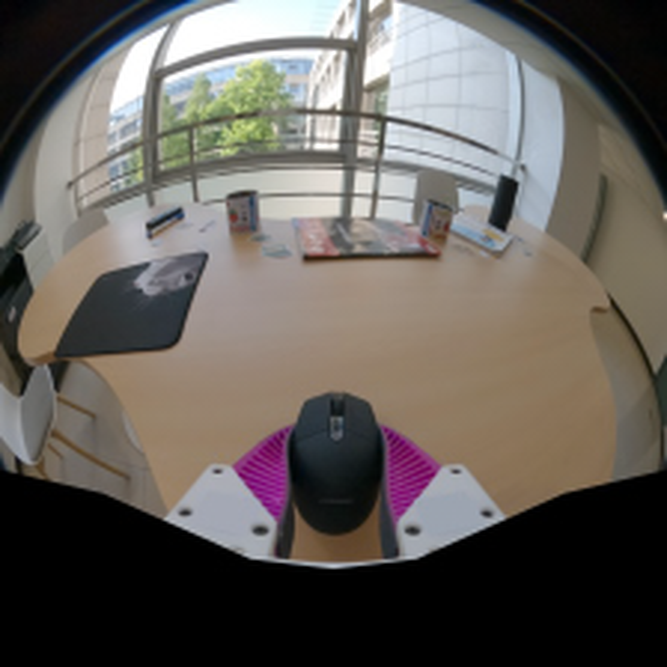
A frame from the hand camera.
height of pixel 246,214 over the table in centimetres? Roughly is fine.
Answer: 4 cm
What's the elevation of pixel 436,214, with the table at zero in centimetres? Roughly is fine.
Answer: 6 cm
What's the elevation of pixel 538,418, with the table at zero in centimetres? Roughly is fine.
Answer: 0 cm
